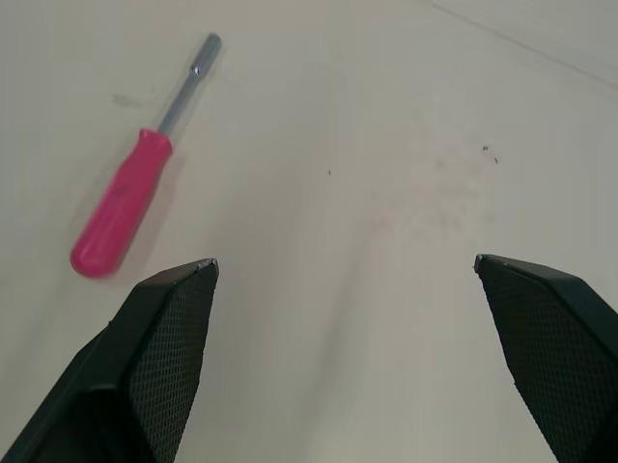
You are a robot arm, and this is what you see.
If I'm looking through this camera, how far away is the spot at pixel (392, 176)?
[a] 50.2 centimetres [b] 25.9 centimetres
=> b
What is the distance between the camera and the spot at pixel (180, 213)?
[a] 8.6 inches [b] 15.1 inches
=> a
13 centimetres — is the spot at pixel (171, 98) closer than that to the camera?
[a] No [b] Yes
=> a
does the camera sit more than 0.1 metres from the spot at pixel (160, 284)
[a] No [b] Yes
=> a
